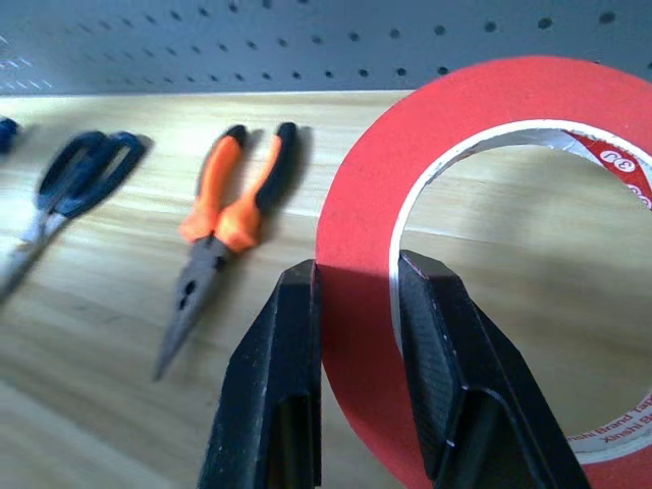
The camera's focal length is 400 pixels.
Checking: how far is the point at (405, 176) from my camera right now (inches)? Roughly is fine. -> Its depth is about 4 in.
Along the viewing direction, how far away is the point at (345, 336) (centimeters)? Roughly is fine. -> It's roughly 9 cm from the lens.
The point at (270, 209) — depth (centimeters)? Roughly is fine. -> Close to 22 cm.
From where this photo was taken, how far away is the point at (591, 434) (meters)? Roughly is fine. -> About 0.09 m.
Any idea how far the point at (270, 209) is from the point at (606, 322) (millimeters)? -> It comes to 161 mm.
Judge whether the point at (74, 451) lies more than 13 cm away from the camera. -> yes
